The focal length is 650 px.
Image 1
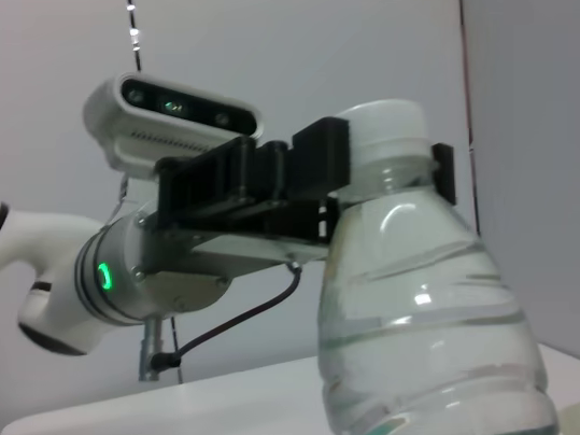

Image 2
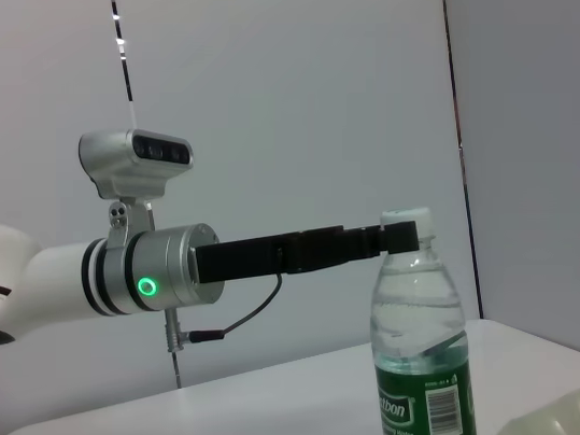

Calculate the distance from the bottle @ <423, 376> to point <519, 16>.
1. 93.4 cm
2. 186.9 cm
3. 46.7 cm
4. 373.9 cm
3.
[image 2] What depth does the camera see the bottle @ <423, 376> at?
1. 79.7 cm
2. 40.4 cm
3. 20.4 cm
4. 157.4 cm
2.
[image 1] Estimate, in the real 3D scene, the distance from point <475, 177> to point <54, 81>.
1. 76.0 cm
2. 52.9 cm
2.
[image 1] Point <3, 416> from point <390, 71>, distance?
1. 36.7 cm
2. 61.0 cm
2.
